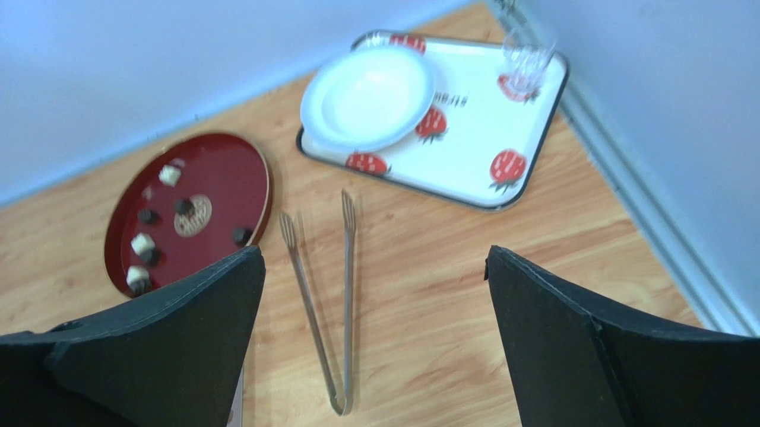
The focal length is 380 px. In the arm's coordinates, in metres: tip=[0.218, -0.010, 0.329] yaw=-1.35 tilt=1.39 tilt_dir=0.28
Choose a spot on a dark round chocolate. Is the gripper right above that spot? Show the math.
Dark round chocolate: pixel (241, 233)
Going straight down, the gripper lands at: (456, 360)
Offset right in the image ≈ -0.287 m
Offset up in the image ≈ 0.180 m
Image right, in the arm's axes = (cos(yaw), sin(yaw)) = (cos(-1.35), sin(-1.35)) = (0.219, -0.976)
Image up, in the arm's axes = (-sin(yaw), cos(yaw)) = (0.976, 0.219)
Move = offset right · image right + offset up · image up = -0.287 · (0.219, -0.976) + 0.180 · (0.976, 0.219) = (0.113, 0.320) m
Target = tip + move = (0.218, -0.010) + (0.113, 0.320) = (0.331, 0.310) m
Distance to move = √(0.113² + 0.320²) = 0.339 m
Lined up (within 0.02 m)? 0.339 ≥ 0.02, so no
